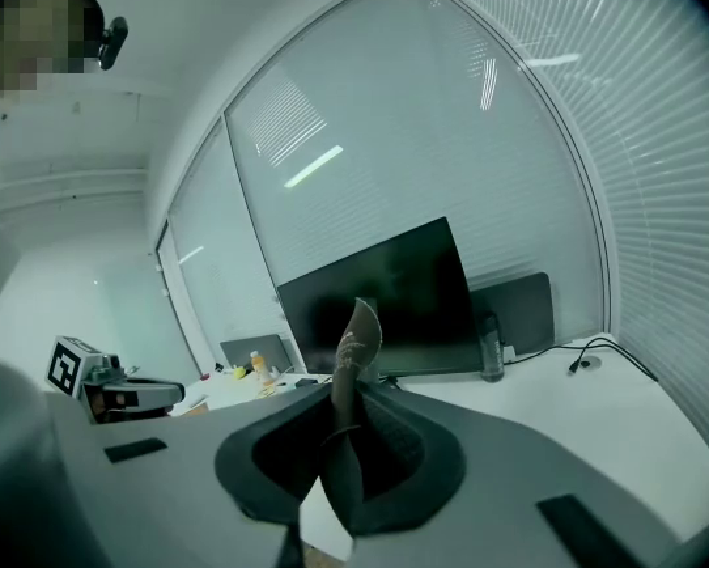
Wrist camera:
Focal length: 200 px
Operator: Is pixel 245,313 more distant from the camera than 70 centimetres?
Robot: yes
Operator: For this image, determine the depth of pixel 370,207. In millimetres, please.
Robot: about 649 millimetres
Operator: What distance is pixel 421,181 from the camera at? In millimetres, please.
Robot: about 558 millimetres
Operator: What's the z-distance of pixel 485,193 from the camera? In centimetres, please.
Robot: about 48.4 centimetres
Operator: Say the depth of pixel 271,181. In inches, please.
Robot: about 32.3 inches
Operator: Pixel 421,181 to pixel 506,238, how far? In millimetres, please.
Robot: about 302 millimetres
